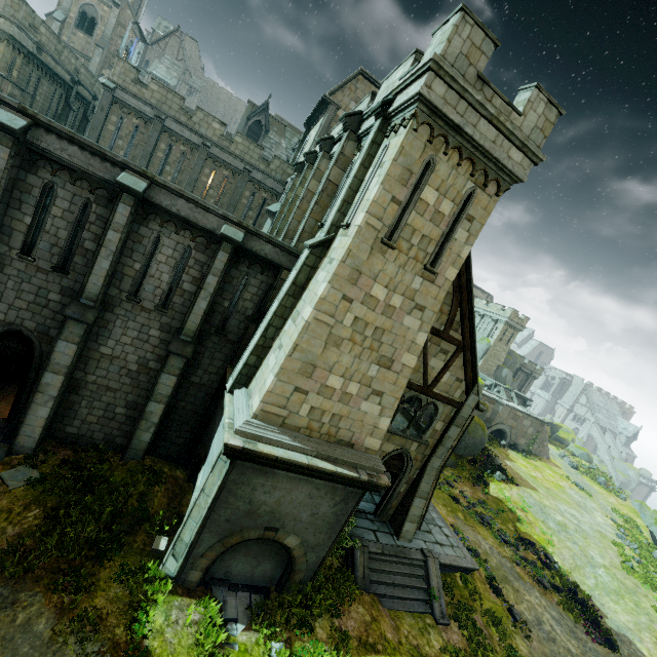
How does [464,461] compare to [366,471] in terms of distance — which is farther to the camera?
[464,461]

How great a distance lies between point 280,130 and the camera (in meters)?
42.6

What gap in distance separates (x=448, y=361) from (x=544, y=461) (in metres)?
41.7

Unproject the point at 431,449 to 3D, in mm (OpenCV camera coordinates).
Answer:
(4662, 5450, 14844)

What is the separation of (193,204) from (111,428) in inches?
350

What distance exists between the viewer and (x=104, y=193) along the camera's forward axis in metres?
10.6

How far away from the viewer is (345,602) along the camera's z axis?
11305 mm

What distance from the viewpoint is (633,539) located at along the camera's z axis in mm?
30391

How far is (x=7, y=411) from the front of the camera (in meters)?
12.4

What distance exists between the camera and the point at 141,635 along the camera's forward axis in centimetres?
789

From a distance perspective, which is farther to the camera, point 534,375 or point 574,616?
point 534,375

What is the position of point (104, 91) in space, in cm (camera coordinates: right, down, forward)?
(-1467, -1548, 2148)

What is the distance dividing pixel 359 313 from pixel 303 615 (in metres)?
9.29

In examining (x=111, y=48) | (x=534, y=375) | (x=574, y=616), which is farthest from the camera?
(x=534, y=375)

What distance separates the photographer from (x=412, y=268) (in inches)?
375

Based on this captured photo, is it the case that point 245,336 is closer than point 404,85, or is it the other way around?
point 404,85

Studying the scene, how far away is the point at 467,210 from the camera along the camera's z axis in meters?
9.41

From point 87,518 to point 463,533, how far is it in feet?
64.4

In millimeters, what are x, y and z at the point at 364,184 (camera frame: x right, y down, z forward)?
(1057, -4185, 9531)

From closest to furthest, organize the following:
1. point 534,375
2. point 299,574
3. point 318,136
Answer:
point 299,574
point 318,136
point 534,375

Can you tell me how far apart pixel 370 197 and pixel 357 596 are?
1344 centimetres

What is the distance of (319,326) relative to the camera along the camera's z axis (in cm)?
906

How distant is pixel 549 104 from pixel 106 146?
1027 inches
